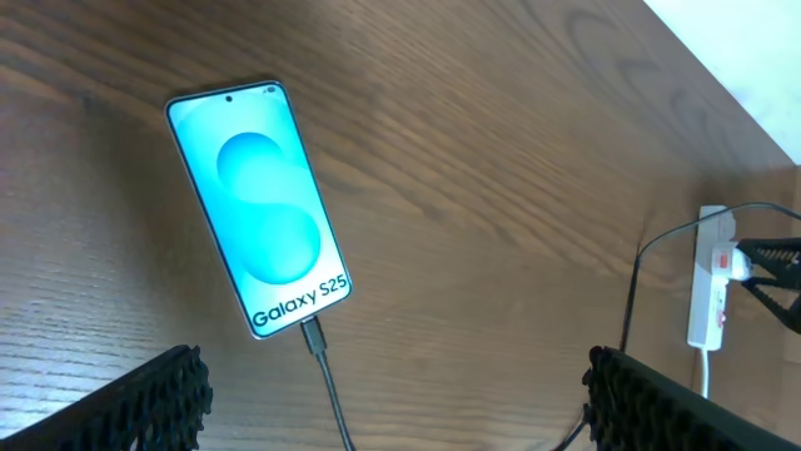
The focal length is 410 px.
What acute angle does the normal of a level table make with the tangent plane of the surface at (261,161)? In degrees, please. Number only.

88

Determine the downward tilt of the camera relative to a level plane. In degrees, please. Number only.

57

